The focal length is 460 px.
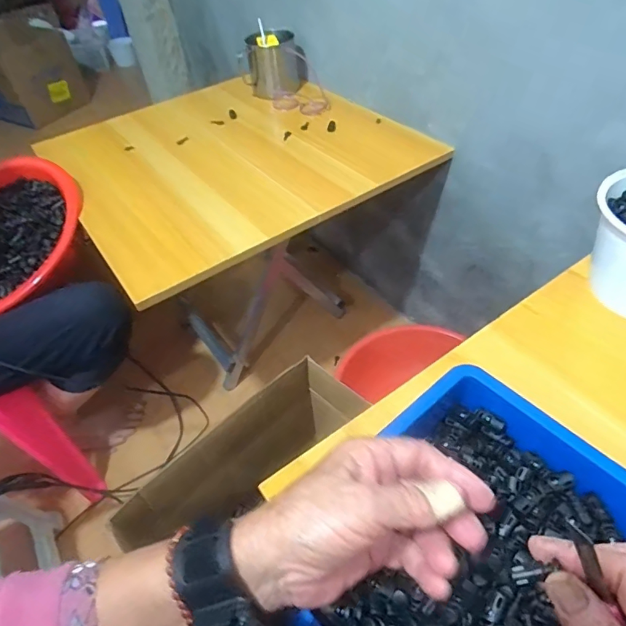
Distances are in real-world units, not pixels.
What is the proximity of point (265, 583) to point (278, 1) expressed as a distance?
45.99 inches

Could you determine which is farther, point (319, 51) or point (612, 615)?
point (319, 51)

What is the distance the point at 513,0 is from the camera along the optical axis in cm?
61.8

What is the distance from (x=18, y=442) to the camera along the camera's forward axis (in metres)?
0.814

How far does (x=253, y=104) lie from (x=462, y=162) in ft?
1.543

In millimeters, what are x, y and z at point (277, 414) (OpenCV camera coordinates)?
(-59, 166, 761)

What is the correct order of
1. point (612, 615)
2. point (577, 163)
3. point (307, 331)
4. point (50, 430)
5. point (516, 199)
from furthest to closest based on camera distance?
point (307, 331) → point (50, 430) → point (516, 199) → point (577, 163) → point (612, 615)

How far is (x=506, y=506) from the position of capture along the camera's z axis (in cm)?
35.4

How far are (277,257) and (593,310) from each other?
59.6 cm

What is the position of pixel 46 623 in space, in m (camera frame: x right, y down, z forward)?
(-0.147, 0.172, 0.257)

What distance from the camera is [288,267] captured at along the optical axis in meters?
1.031

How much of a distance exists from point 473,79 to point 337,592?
0.734 m

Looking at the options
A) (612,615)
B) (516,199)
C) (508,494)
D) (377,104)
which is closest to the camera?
(612,615)

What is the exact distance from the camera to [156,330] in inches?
46.57

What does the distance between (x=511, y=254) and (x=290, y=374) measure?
455 mm

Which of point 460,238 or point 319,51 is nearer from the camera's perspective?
point 460,238

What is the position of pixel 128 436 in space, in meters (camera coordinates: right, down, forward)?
(-0.412, 0.276, 1.041)

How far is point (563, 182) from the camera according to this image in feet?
2.265

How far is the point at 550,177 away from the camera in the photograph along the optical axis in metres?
0.703

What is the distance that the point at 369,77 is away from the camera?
3.077 ft

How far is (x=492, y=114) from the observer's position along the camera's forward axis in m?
0.729

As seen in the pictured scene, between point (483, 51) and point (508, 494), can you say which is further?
point (483, 51)

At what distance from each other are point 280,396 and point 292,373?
42 mm
